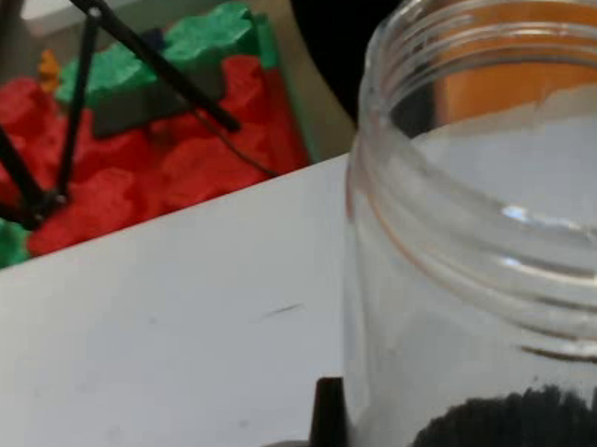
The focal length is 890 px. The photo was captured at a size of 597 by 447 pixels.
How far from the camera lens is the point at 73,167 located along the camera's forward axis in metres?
1.019

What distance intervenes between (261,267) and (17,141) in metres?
0.546

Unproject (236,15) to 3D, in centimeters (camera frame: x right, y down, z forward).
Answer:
(-8.1, -27.1, 118.7)

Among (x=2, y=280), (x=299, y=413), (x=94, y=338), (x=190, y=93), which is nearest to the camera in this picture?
(x=299, y=413)

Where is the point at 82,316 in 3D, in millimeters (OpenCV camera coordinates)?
(-173, 74, 716)

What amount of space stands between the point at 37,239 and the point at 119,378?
333 millimetres

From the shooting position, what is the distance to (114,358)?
665 mm

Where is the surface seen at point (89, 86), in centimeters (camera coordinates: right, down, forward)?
(-26.9, -17.6, 117.0)

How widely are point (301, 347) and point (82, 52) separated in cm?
44.1

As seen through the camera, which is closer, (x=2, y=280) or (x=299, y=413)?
(x=299, y=413)

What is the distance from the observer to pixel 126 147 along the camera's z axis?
1.023 meters

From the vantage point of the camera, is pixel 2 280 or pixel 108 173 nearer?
pixel 2 280

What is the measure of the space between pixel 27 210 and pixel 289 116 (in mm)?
308

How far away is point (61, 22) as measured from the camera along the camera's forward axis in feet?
4.116

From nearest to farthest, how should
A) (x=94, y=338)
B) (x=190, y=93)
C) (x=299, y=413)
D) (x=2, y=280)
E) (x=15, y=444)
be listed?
(x=299, y=413) → (x=15, y=444) → (x=94, y=338) → (x=2, y=280) → (x=190, y=93)

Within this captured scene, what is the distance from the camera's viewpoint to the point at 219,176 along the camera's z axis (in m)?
0.914

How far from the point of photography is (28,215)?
3.046ft

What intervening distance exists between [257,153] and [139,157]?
0.521ft

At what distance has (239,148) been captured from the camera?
37.02 inches

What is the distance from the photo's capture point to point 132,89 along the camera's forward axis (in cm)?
109.6

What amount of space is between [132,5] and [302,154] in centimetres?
44.2

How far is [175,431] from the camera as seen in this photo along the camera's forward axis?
0.588 metres

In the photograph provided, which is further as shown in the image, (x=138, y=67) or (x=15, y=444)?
(x=138, y=67)
